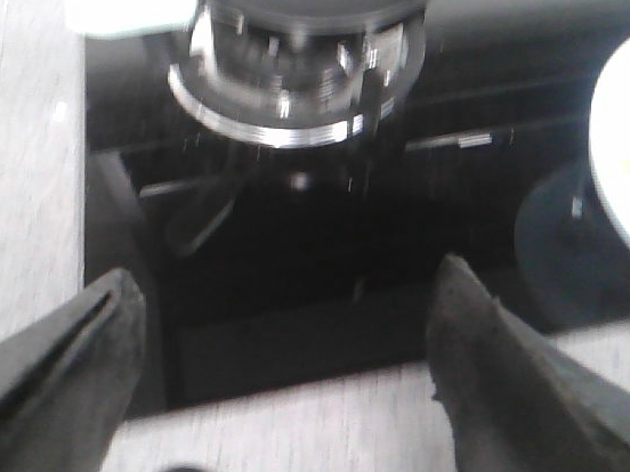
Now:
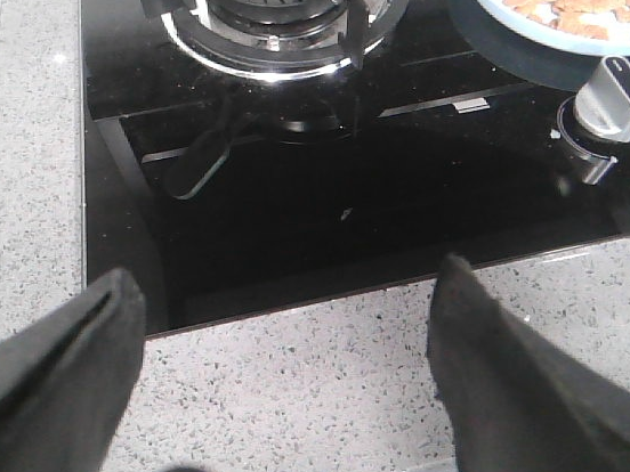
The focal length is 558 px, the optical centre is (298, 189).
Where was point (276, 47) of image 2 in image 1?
[286, 110]
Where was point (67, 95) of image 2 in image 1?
[68, 152]
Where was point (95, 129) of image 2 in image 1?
[96, 190]
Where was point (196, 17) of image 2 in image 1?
[204, 75]
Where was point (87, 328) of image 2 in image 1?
on the gripper
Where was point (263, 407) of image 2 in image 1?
out of view
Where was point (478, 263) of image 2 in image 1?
hidden
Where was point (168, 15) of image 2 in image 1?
[175, 71]
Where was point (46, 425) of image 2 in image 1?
on the gripper
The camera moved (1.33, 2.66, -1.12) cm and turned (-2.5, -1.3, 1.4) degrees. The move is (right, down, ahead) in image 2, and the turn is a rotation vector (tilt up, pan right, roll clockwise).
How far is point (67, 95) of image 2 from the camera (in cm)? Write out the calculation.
In image 1: (68, 152)
Lens distortion: small
Without the rotation = (68, 152) rotated by (2.5, 1.3, -1.4) degrees = (81, 133)
Disparity in y = 133 - 95 = 38 px
Pixels from centre = 133 - 189 = -56 px
Depth = (focal length · move down - pixels from centre · move ahead) / disparity = (558 · 2.66 - (-56) · (-1.12)) / 38 = (1484.28 - 62.72) / 38 = 1421.56 / 38 = 37.4 cm
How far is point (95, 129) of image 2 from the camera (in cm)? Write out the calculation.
In image 1: (96, 190)
Lens distortion: small
Without the rotation = (96, 190) rotated by (2.5, 1.3, -1.4) degrees = (110, 170)
Disparity in y = 170 - 129 = 41 px
Pixels from centre = 170 - 189 = -19 px
Depth = (focal length · move down - pixels from centre · move ahead) / disparity = (558 · 2.66 - (-19) · (-1.12)) / 41 = (1484.28 - 21.28) / 41 = 1463 / 41 = 35.7 cm
